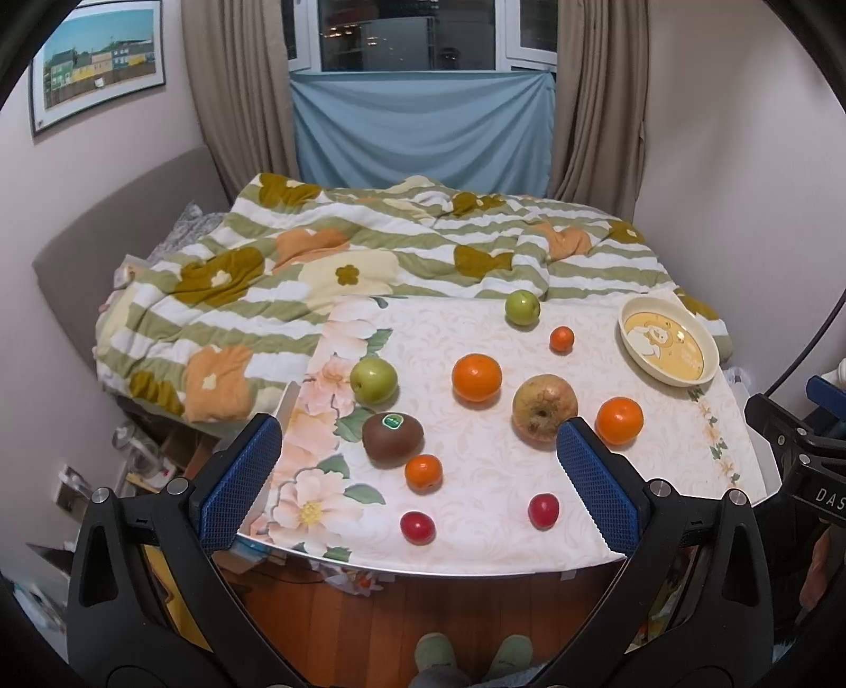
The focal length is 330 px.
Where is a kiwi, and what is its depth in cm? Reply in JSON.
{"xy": [392, 438], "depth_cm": 30.7}
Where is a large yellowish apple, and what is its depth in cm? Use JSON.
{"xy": [544, 402], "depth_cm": 30.3}
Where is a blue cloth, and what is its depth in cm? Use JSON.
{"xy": [477, 132], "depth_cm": 139.5}
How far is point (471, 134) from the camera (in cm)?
140.1
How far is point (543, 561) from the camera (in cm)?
23.0
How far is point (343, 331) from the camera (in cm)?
47.6
